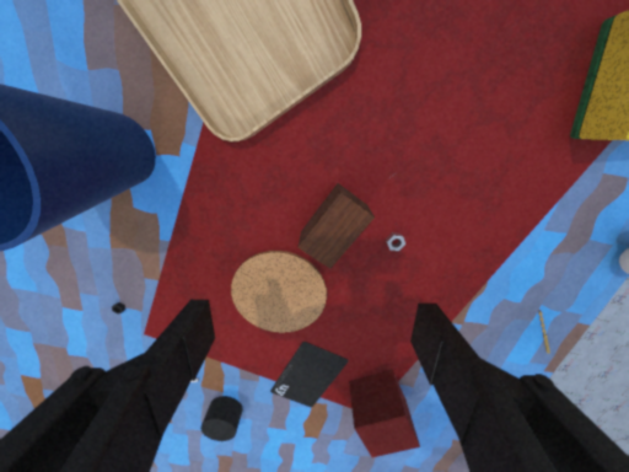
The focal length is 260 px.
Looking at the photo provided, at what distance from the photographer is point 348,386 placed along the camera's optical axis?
28.2 cm

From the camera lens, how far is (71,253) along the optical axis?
22.8cm

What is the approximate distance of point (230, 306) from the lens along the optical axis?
0.801 feet

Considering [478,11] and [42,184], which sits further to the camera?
[478,11]

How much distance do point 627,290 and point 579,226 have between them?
1443mm

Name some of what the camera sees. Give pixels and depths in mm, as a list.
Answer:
- coaster (279, 291): 231 mm
- block (334, 226): 175 mm
- nut (397, 245): 211 mm
- cup (63, 161): 114 mm
- cube (382, 414): 233 mm
- card (308, 374): 275 mm

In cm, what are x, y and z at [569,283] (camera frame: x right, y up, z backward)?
(22.4, -4.2, -22.4)

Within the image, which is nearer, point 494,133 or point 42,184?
point 42,184

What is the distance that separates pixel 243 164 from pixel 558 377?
6.099 ft

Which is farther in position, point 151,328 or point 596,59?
point 151,328

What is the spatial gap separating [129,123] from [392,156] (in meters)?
0.184

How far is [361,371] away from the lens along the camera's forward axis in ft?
0.893

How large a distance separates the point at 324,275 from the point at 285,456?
28.1 cm

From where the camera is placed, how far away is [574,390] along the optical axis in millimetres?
1321

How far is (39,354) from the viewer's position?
277mm

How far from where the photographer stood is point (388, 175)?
0.632 ft

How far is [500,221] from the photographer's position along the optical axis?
20.4 centimetres

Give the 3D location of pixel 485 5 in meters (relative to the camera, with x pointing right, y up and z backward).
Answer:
(0.103, 0.138, -0.153)
